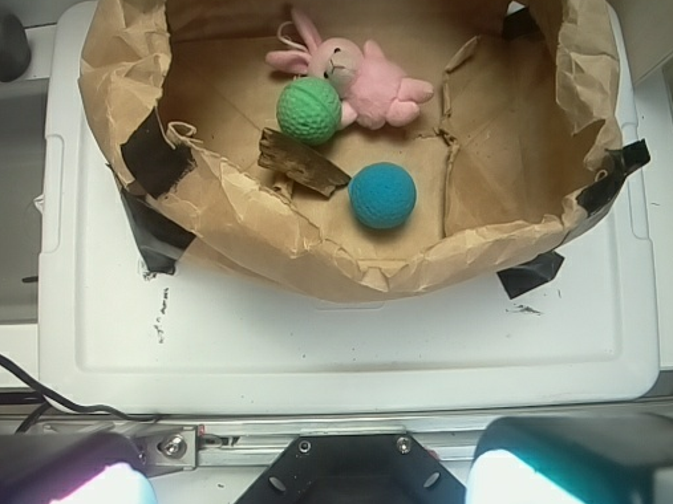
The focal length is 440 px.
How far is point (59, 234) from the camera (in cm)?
28.6
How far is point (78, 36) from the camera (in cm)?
29.8
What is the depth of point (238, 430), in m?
0.273
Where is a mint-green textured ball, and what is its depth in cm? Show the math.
Pixel: (309, 102)
Opposite edges: (297, 139), (321, 80)
Apparent size = sqrt((321 - 297)^2 + (139 - 80)^2) = 64 px
Real size: about 3.6 cm
Depth = focal length * real size / apparent size = 440 * 3.6 / 64 = 24.8 cm
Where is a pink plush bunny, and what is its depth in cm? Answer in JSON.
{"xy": [377, 93], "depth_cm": 26.2}
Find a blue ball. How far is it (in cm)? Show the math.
Pixel: (384, 195)
Opposite edges: (349, 196), (416, 196)
Apparent size = 416 - 349 = 67 px
Real size: about 3.9 cm
Depth = focal length * real size / apparent size = 440 * 3.9 / 67 = 25.6 cm
